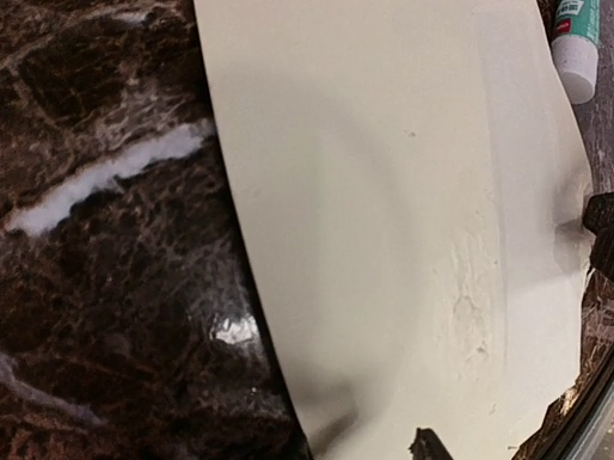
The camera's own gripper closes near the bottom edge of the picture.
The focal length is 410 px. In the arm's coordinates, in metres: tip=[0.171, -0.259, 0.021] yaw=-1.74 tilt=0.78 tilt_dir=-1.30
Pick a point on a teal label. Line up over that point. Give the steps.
Teal label: at (576, 17)
Going straight down, the gripper lands at: (339, 433)
Error right in the picture ≈ 0.132 m
Error up in the picture ≈ 0.144 m
Picture right, in the arm's axes = (cos(yaw), sin(yaw)) = (cos(-1.74), sin(-1.74)) = (-0.168, -0.986)
Picture up, in the arm's axes = (-sin(yaw), cos(yaw)) = (0.986, -0.168)
Move = error right × picture right + error up × picture up = 0.132 × (-0.168, -0.986) + 0.144 × (0.986, -0.168) = (0.120, -0.154) m
Target = tip + move = (0.171, -0.259) + (0.120, -0.154) = (0.291, -0.413) m
Distance to move = √(0.120² + (-0.154)²) = 0.195 m
Lined up to begin with (within 0.02 m)? 0.195 ≥ 0.02, so no
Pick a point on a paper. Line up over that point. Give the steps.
Paper: at (372, 118)
Going straight down, the gripper lands at: (339, 433)
Error right in the picture ≈ 0.013 m
Error up in the picture ≈ 0.080 m
Picture right, in the arm's axes = (cos(yaw), sin(yaw)) = (cos(-1.74), sin(-1.74)) = (-0.168, -0.986)
Picture up, in the arm's axes = (-sin(yaw), cos(yaw)) = (0.986, -0.168)
Move = error right × picture right + error up × picture up = 0.013 × (-0.168, -0.986) + 0.080 × (0.986, -0.168) = (0.077, -0.026) m
Target = tip + move = (0.171, -0.259) + (0.077, -0.026) = (0.248, -0.285) m
Distance to move = √(0.077² + (-0.026)²) = 0.081 m
Lined up to begin with (within 0.02 m)? 0.081 ≥ 0.02, so no
